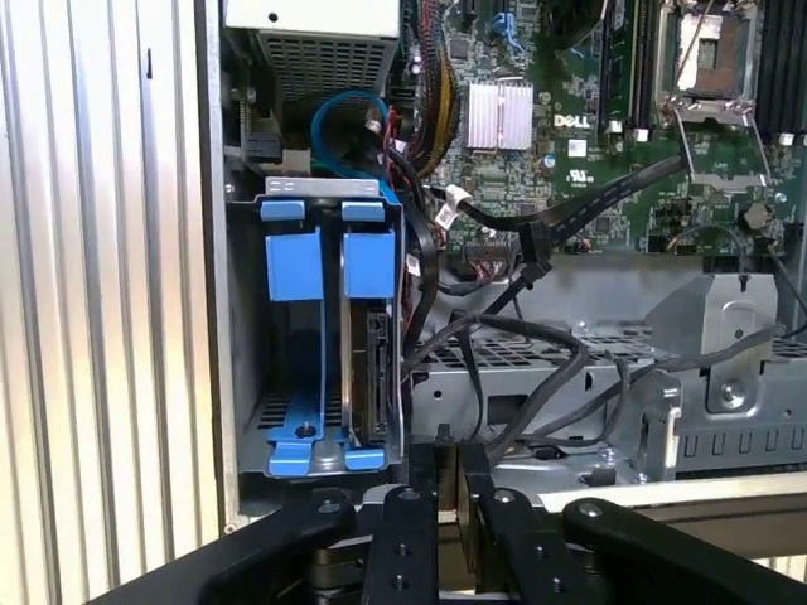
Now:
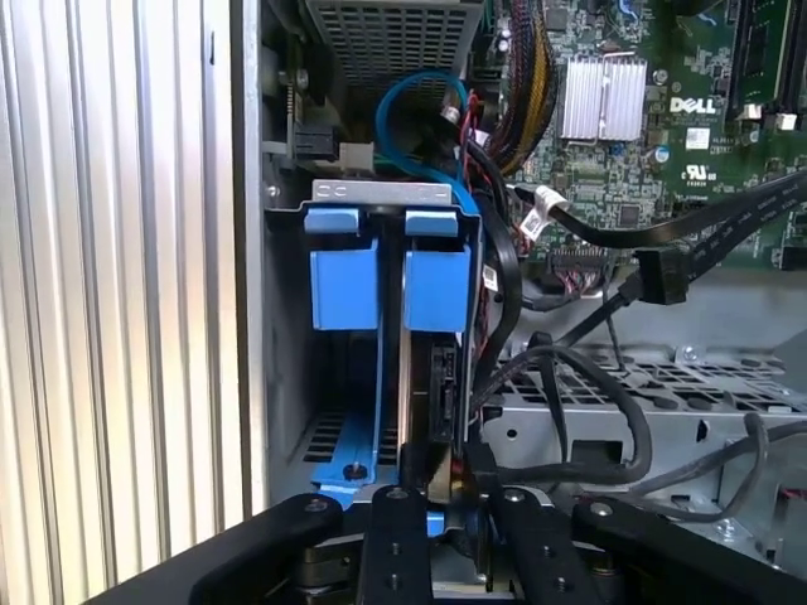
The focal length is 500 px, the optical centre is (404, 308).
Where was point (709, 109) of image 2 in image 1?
[584, 124]
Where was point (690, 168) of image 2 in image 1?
[573, 172]
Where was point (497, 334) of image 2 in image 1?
[420, 309]
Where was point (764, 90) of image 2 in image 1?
[622, 109]
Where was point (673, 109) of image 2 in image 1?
[557, 123]
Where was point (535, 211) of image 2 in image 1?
[447, 205]
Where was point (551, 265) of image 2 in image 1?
[465, 255]
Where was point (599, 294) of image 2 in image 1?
[506, 280]
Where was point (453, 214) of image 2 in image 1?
[380, 204]
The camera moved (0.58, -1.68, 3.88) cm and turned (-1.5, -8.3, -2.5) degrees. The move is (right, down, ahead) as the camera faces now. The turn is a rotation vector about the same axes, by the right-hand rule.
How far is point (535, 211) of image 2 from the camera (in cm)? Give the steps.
Same point in image 1: (447, 205)
Lens distortion: small
With the camera's turn undone = (447, 205) rotated by (1.5, 8.3, 2.5) degrees = (527, 192)
Disparity in y = 192 − 211 = -19 px
Pixels from centre = 192 − 308 = -116 px
Depth = (focal length × move down − pixels from centre × move ahead) ÷ disparity = (500 × (-1.68) − (-116) × 3.88) ÷ (-19) = (-840 − (-450.08)) ÷ (-19) = -389.92 ÷ (-19) = 20.5 cm
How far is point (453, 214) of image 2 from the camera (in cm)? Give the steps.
Same point in image 1: (380, 204)
Lens distortion: small
With the camera's turn undone = (380, 204) rotated by (1.5, 8.3, 2.5) degrees = (458, 190)
Disparity in y = 190 − 214 = -24 px
Pixels from centre = 190 − 308 = -118 px
Depth = (focal length × move down − pixels from centre × move ahead) ÷ disparity = (500 × (-1.68) − (-118) × 3.88) ÷ (-24) = (-840 − (-457.84)) ÷ (-24) = -382.16 ÷ (-24) = 15.9 cm
